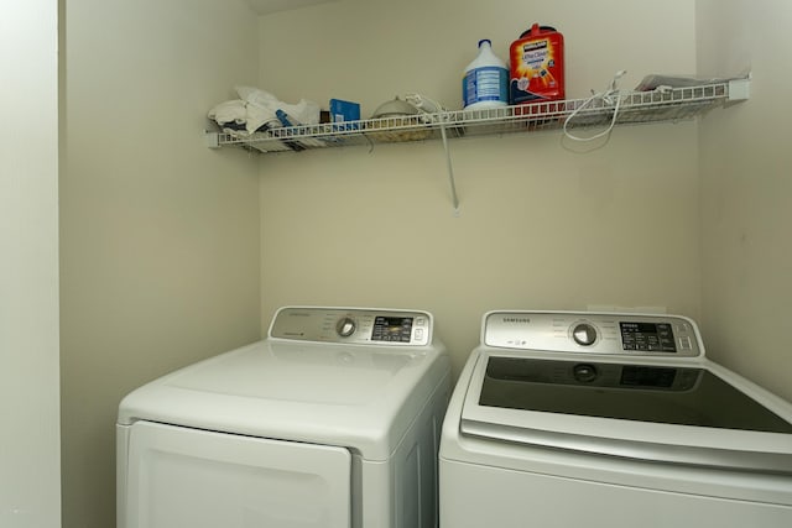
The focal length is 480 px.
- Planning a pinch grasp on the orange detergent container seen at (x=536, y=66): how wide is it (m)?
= 0.18
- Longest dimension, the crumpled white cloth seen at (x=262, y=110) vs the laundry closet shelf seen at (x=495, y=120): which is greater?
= laundry closet shelf
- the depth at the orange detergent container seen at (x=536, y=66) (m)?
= 1.53
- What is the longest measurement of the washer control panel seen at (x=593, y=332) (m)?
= 0.69
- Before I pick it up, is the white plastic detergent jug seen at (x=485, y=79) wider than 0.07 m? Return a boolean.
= True
